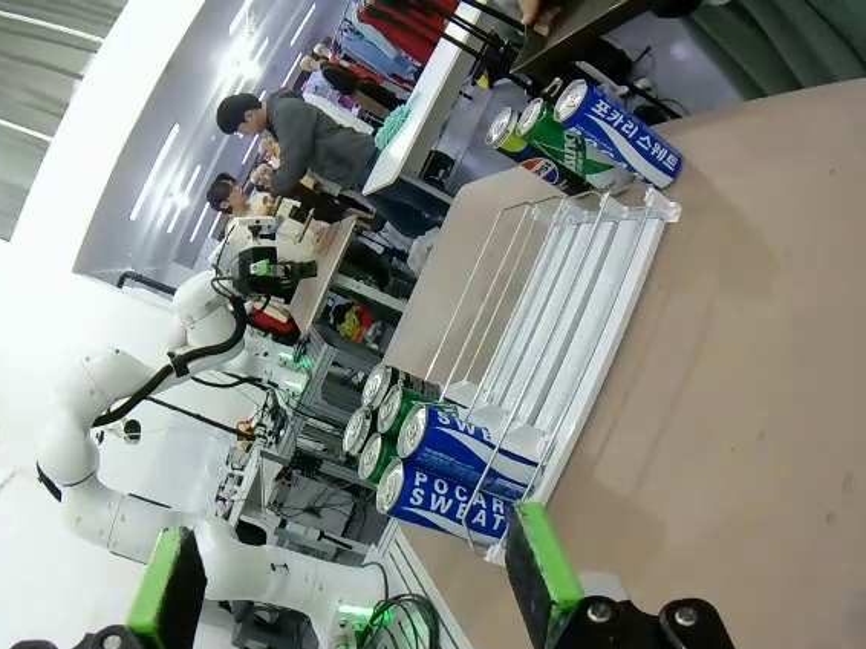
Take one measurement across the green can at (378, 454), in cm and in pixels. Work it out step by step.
True span: about 4.8 cm
Edge pixels: (366, 481), (387, 438)
Span in the image = sqrt((387 - 366)^2 + (481 - 438)^2) = 48 px
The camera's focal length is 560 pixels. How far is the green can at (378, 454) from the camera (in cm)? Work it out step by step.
Depth = focal length * true span / span in the image = 560 * 4.8 / 48 = 56.0 cm
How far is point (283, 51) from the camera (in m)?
5.41
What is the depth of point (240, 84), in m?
5.51
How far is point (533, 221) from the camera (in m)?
0.74
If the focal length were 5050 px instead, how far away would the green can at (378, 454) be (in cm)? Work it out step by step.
Depth = focal length * true span / span in the image = 5050 * 4.8 / 48 = 505.0 cm
